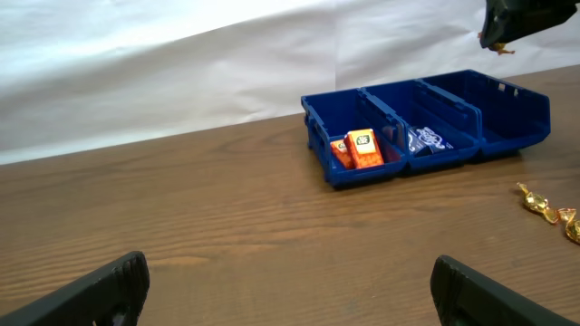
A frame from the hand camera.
**To tow the blue tray @ column 486, row 102 further from the centre of the photo, which side of it should the rope be tied to, left or right?**
right

**If you covered the half of the photo that does show the gold candy @ column 536, row 204, which half would stay visible, left or right?**
left

